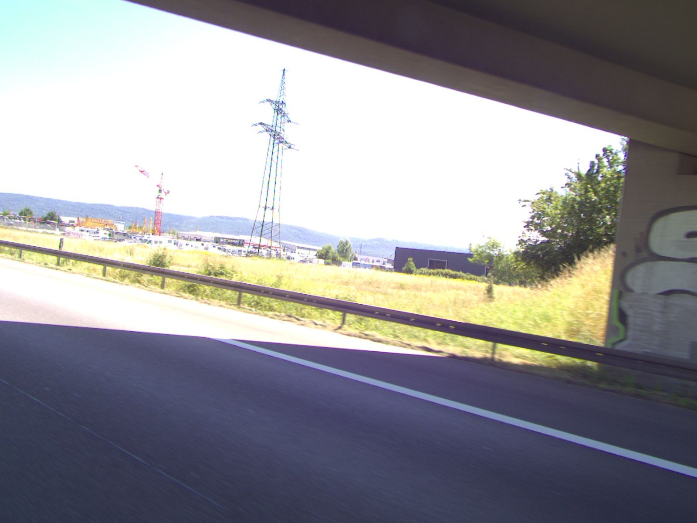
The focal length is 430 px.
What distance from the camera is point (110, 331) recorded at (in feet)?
24.4

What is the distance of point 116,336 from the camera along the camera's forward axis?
7053 mm

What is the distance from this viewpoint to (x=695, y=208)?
9912mm

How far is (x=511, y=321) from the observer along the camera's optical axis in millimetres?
13717

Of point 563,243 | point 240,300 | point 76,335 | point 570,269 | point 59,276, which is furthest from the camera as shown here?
point 563,243

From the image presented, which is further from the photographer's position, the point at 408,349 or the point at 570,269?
the point at 570,269

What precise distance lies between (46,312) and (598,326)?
13.2 metres

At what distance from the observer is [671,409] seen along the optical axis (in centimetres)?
685

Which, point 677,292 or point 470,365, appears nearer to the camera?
point 470,365

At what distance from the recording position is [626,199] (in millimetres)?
10664

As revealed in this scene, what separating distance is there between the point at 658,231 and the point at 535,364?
4398 millimetres

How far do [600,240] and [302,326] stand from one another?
19.7 metres

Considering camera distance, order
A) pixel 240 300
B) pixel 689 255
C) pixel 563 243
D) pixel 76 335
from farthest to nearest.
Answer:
pixel 563 243 > pixel 240 300 > pixel 689 255 > pixel 76 335

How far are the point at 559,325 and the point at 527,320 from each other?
1289 millimetres

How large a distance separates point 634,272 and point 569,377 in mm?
3553

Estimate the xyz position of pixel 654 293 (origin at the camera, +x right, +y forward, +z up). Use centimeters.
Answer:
(748, 1021, -74)

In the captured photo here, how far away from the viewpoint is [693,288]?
9807 mm

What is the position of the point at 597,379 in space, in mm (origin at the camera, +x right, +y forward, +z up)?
(5528, 9265, -2514)

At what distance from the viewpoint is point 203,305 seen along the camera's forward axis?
12993 millimetres

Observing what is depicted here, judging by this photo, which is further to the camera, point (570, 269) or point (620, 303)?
point (570, 269)

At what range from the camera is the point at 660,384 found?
9172 millimetres

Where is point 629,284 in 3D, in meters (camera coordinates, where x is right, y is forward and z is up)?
(7.04, 10.47, -0.57)

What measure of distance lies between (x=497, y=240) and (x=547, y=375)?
13756 millimetres
